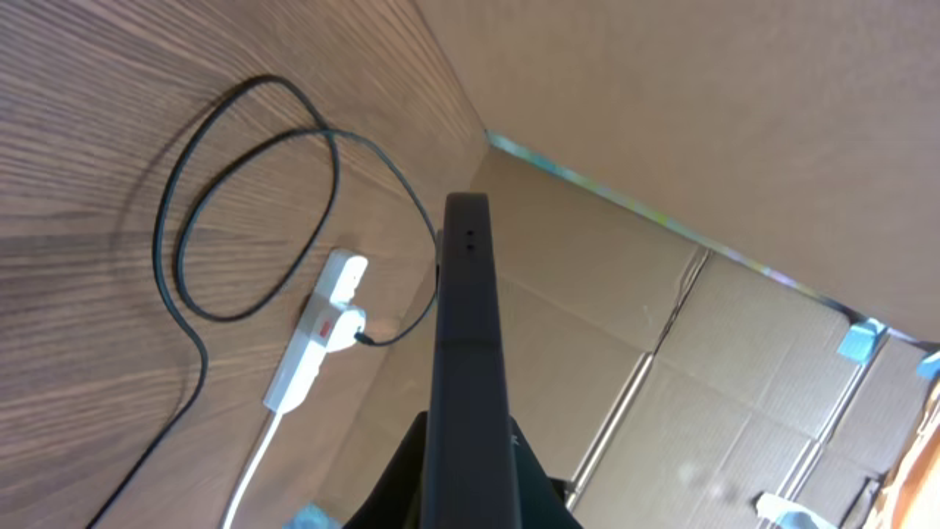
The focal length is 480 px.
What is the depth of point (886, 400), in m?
0.764
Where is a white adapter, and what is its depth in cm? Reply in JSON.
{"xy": [331, 322], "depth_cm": 52.2}
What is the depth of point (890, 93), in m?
0.271
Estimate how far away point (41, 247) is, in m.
0.245
